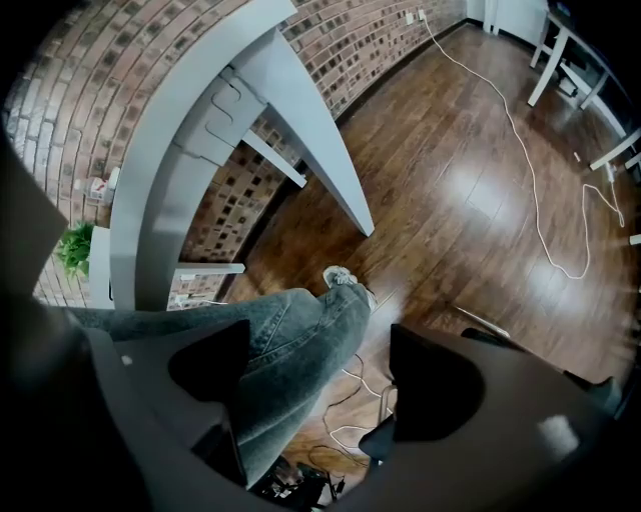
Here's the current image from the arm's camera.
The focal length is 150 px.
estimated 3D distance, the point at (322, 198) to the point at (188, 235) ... 605 millimeters
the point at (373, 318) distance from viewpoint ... 536 millimeters
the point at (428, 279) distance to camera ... 465 millimeters
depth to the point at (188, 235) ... 525 millimeters
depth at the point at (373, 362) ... 520 millimeters
